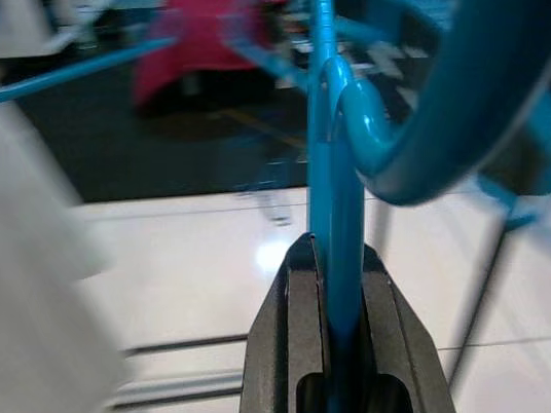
**Question:** Where along the depth axis is the spot at pixel (488,0), counting from the camera?
**Answer:** 4.9 cm

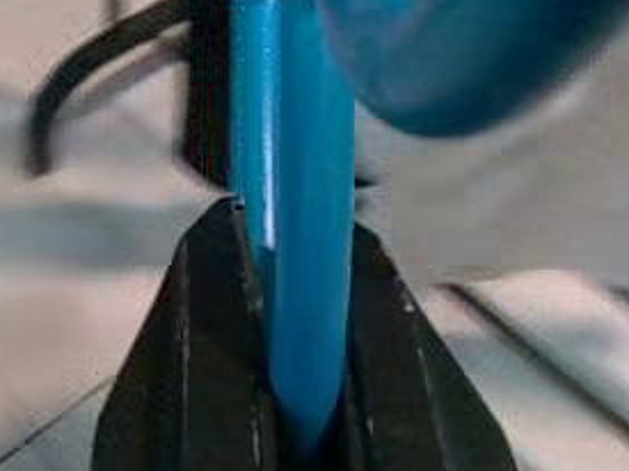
**Question:** Where along the depth axis is the spot at pixel (133,371), counting from the camera?
**Answer:** 7.7 cm

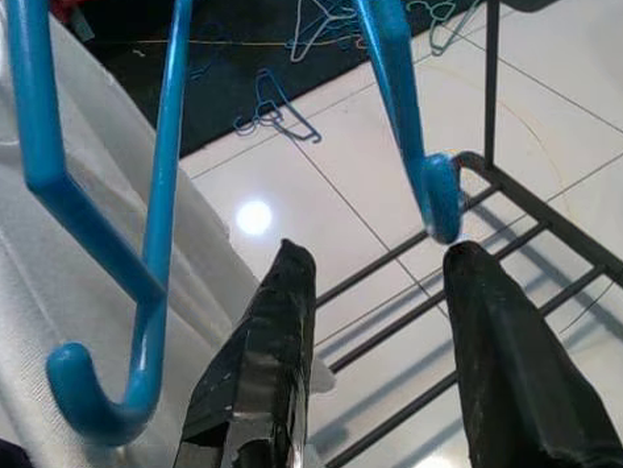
**Question:** Where along the depth axis is the spot at pixel (71,289), counting from the camera?
**Answer:** 16.1 cm

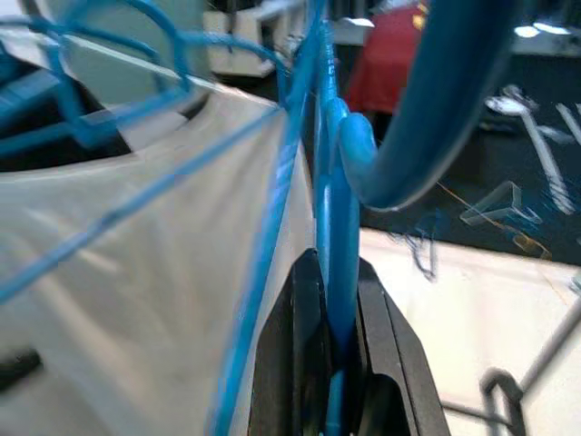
**Question:** Where along the depth axis is the spot at pixel (332,362), counting from the camera?
**Answer:** 7.2 cm

